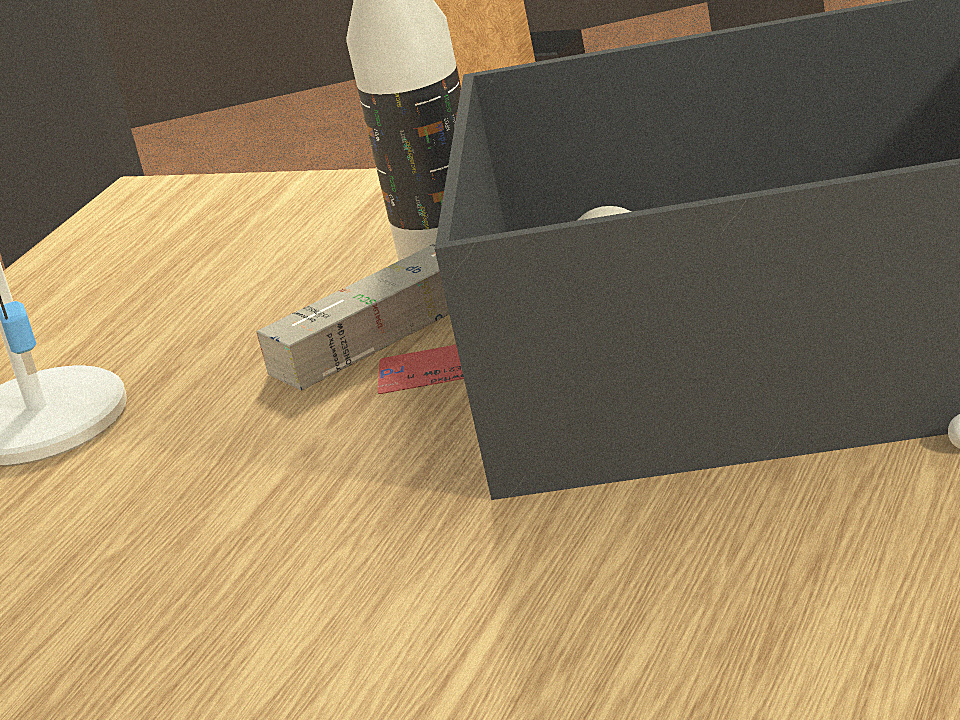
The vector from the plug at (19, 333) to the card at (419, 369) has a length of 0.29 m.
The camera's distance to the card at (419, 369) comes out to 1.41 m.
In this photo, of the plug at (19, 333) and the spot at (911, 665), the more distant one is the plug at (19, 333).
